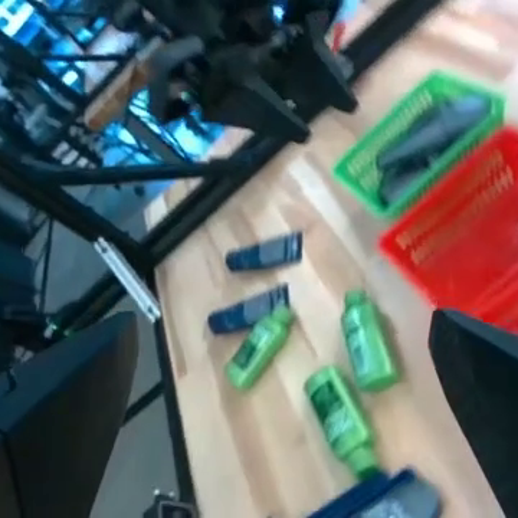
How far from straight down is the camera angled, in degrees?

51

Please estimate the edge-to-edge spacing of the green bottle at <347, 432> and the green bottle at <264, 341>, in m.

0.075

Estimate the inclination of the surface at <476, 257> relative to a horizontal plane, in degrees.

1

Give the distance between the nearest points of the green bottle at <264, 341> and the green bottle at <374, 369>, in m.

0.078

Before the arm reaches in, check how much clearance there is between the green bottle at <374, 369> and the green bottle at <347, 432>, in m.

0.010

